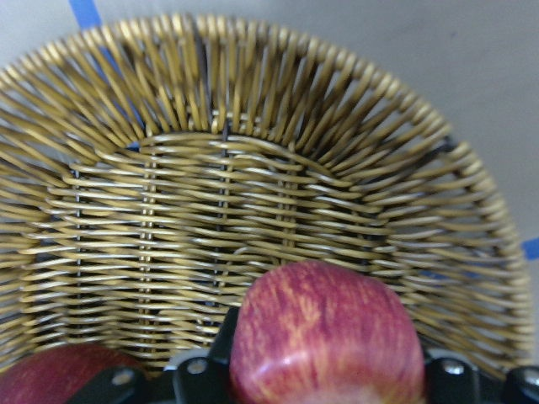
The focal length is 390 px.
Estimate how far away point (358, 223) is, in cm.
18.9
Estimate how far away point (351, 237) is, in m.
0.19
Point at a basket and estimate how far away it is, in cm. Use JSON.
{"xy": [186, 155], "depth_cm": 18.4}
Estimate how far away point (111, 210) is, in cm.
19.0
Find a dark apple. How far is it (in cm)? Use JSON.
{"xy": [324, 336], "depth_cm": 10.3}
